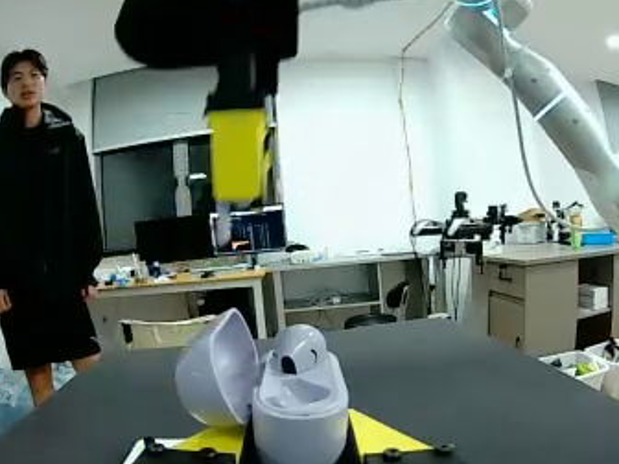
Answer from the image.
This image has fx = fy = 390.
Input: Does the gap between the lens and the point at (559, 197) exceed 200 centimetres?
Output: Yes
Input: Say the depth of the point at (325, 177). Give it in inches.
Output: Its depth is about 120.6 inches.
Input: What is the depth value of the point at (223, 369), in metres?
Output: I'd say 0.101 metres.
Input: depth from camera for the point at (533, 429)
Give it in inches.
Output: I'd estimate 10.8 inches.
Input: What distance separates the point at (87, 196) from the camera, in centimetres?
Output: 115.2 centimetres from the camera.
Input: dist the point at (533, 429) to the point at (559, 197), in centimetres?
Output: The distance is about 345.1 centimetres.
